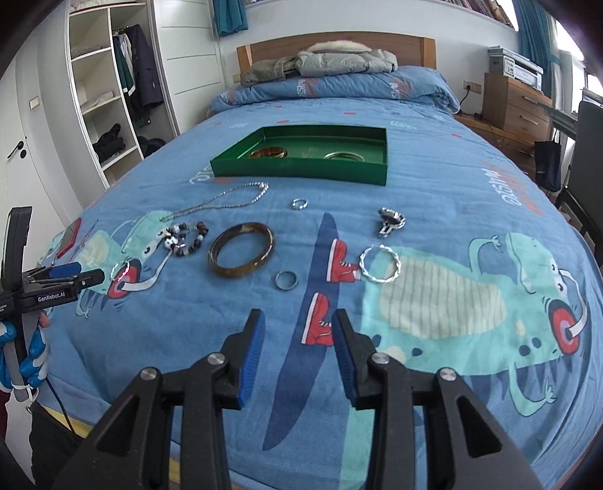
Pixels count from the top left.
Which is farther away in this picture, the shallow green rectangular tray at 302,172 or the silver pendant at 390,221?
That would be the shallow green rectangular tray.
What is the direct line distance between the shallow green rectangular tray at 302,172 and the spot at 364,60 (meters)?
Estimated: 1.212 meters.
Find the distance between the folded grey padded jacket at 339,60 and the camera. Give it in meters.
It's roughly 0.960 meters from the lens.
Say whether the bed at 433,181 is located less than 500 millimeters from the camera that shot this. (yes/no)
Yes
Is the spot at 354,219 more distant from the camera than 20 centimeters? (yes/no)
Yes
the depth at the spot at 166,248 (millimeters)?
The spot at 166,248 sits about 278 millimeters away.
